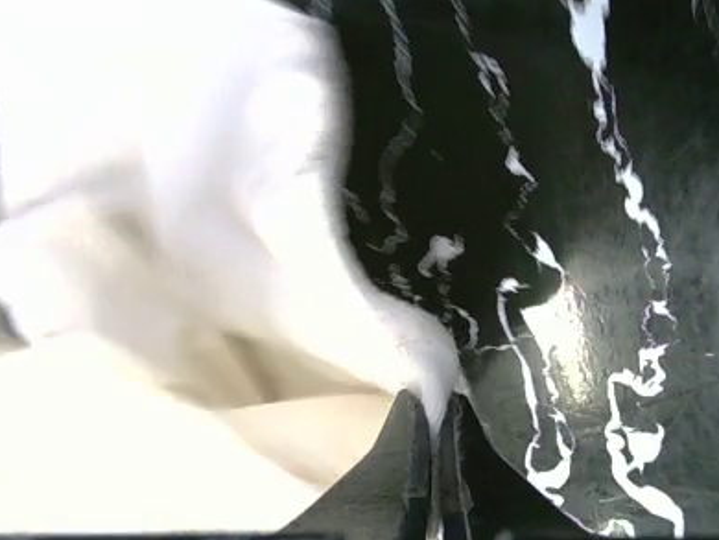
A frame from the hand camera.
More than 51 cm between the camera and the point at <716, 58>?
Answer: No.
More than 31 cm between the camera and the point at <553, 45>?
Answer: No.
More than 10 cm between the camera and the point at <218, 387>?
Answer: Yes.
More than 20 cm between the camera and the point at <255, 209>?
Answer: Yes.
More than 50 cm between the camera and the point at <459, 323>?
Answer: No.
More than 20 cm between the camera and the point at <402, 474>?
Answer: No.
